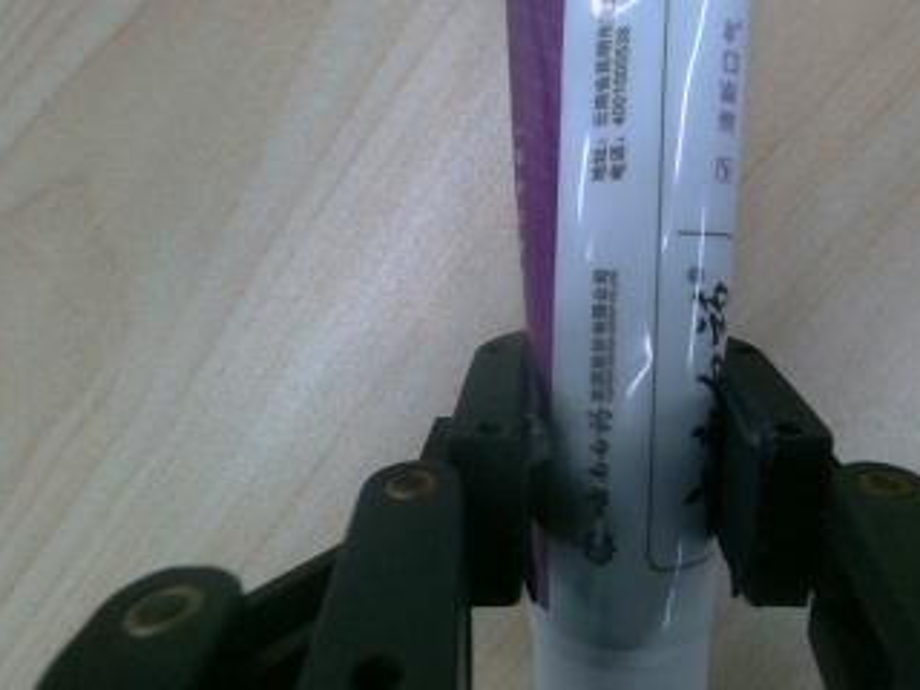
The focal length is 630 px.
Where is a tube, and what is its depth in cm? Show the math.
Position in the image: (625, 64)
Edge pixels: (530, 345), (723, 345)
Size in the image = 723 − 530 = 193 px
Actual size ≈ 2.3 cm
Distance from the camera = focal length × actual size / size in the image = 630 × 2.3 / 193 = 7.5 cm
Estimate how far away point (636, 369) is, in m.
0.071
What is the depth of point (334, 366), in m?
0.113
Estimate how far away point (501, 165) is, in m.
0.109
